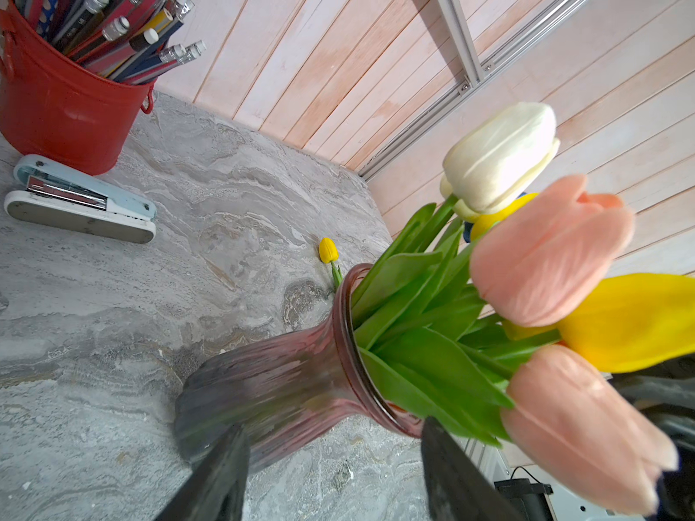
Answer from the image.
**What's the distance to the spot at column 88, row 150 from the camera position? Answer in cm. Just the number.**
26.2

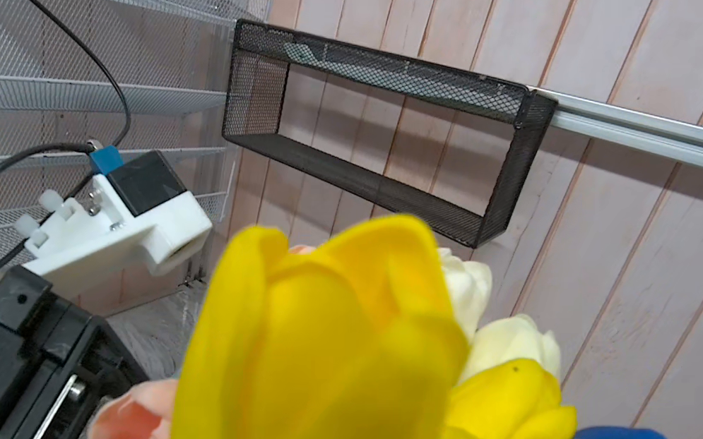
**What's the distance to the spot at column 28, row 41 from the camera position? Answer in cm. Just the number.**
49.4

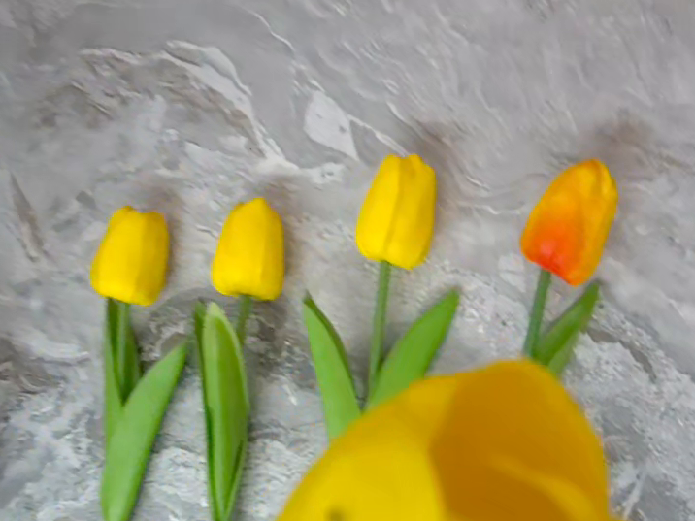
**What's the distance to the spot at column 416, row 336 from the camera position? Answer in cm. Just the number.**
28.4

